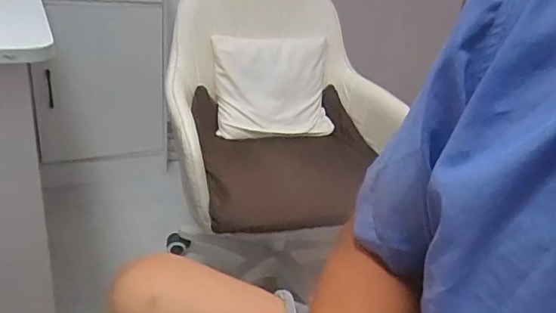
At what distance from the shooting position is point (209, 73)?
1173mm

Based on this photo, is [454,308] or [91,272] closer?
[454,308]

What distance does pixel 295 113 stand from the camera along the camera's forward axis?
4.021 feet

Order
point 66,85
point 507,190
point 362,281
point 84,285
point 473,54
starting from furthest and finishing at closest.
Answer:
point 66,85 > point 84,285 > point 362,281 > point 473,54 > point 507,190

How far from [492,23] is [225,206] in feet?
2.34

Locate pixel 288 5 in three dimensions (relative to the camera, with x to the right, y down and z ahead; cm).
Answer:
(2.6, -36.2, 120.7)

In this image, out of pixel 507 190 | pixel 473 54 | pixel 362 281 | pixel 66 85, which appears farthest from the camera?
pixel 66 85

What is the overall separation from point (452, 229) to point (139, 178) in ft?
5.28

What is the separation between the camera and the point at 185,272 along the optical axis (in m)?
0.59

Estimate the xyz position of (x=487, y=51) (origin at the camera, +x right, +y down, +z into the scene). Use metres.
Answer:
(0.114, -0.057, 0.274)

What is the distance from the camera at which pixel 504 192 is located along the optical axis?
9.74 inches

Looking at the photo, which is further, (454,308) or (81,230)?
(81,230)

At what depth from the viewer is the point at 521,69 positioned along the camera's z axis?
0.26m

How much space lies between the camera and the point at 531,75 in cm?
25.4

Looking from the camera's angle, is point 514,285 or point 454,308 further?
point 454,308

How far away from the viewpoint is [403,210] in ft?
1.15

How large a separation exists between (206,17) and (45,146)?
2.505ft

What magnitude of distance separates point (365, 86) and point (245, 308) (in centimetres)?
77.9

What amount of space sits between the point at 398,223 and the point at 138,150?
145.7 cm

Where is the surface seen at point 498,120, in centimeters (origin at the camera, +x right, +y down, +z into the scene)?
(11.6, -1.9, 26.6)

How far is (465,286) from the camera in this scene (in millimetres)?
281

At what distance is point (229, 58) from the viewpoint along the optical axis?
120.2 cm

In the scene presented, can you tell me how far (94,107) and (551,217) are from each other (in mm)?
1715
